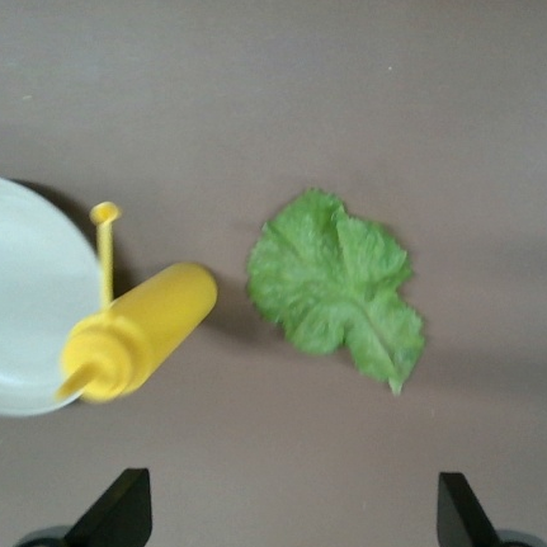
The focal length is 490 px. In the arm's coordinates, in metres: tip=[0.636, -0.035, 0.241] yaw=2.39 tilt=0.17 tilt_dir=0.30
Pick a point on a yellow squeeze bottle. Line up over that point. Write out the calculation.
Yellow squeeze bottle: at (117, 345)
Spot straight below the gripper: (337, 307)
Offset right in the picture ≈ -0.104 m
Offset up in the picture ≈ 0.015 m (measured in the arm's xy plane; from this camera angle, the point appears below the landing spot)
Picture right, in the arm's axes = (cos(yaw), sin(yaw)) = (cos(2.39), sin(2.39)) = (-0.731, 0.683)
Picture up, in the arm's axes = (-sin(yaw), cos(yaw)) = (-0.683, -0.731)
Move = offset right * picture right + offset up * picture up = -0.104 * (-0.731, 0.683) + 0.015 * (-0.683, -0.731) = (0.066, -0.082) m
New position = tip + move = (0.636, -0.035) + (0.066, -0.082) = (0.702, -0.117) m
Length of the move = sqrt(0.066^2 + (-0.082)^2) = 0.105 m
Lined up to begin with (within 0.02 m)? 0.105 >= 0.02, so no
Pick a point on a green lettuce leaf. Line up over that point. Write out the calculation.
Green lettuce leaf: at (329, 270)
Spot straight below the gripper: (337, 307)
Offset right in the picture ≈ -0.006 m
Offset up in the picture ≈ 0.027 m
Picture right, in the arm's axes = (cos(yaw), sin(yaw)) = (cos(2.39), sin(2.39)) = (-0.731, 0.683)
Picture up, in the arm's axes = (-sin(yaw), cos(yaw)) = (-0.683, -0.731)
Move = offset right * picture right + offset up * picture up = -0.006 * (-0.731, 0.683) + 0.027 * (-0.683, -0.731) = (-0.014, -0.024) m
New position = tip + move = (0.636, -0.035) + (-0.014, -0.024) = (0.622, -0.059) m
Length of the move = sqrt((-0.014)^2 + (-0.024)^2) = 0.028 m
Lined up to begin with (within 0.02 m)? 0.028 >= 0.02, so no
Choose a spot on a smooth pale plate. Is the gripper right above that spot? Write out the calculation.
Smooth pale plate: at (10, 270)
Spot straight below the gripper: (337, 307)
Offset right in the picture ≈ -0.267 m
Offset up in the picture ≈ 0.024 m
Picture right, in the arm's axes = (cos(yaw), sin(yaw)) = (cos(2.39), sin(2.39)) = (-0.731, 0.683)
Picture up, in the arm's axes = (-sin(yaw), cos(yaw)) = (-0.683, -0.731)
Move = offset right * picture right + offset up * picture up = -0.267 * (-0.731, 0.683) + 0.024 * (-0.683, -0.731) = (0.179, -0.200) m
New position = tip + move = (0.636, -0.035) + (0.179, -0.200) = (0.815, -0.235) m
Length of the move = sqrt(0.179^2 + (-0.200)^2) = 0.268 m
Lined up (within 0.02 m)? 0.268 >= 0.02, so no
